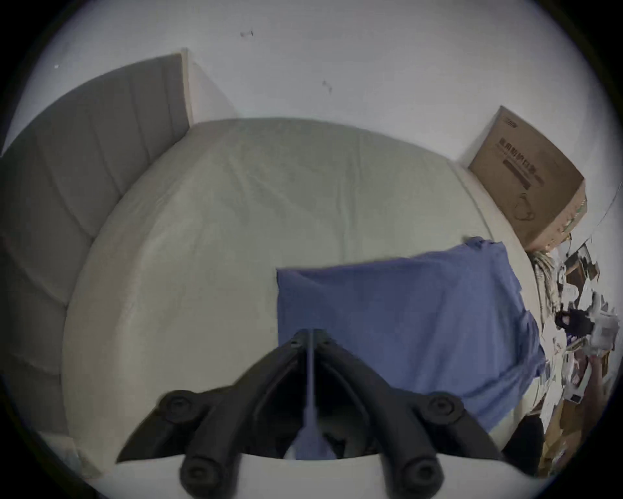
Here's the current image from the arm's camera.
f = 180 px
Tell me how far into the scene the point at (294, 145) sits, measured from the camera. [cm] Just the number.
47.6
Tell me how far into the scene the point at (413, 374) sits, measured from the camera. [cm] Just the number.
18.0
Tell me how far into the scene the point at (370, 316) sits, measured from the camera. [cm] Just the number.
21.3
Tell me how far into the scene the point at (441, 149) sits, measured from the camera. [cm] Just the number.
71.2
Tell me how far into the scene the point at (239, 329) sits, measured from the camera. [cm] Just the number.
20.4
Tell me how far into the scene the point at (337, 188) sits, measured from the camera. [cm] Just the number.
37.8
